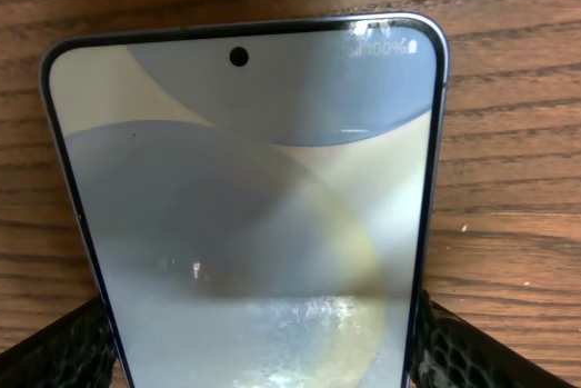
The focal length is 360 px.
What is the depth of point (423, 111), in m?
0.070
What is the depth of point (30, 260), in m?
0.091
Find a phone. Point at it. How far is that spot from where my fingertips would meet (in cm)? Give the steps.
Where the fingertips would meet: at (266, 316), depth ≈ 9.5 cm
Phone: at (248, 131), depth ≈ 7.0 cm
Ahead = object depth − fingertip depth = 7.0 − 9.5 = -2.5 cm
Right of the fingertips ≈ -0.3 cm
Down from the fingertips ≈ -4.5 cm
Straight-line distance = √(ahead² + right² + down²) = √((-2.5)² + (-0.3)² + (-4.5)²) = 5.2 cm
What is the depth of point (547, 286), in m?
0.095
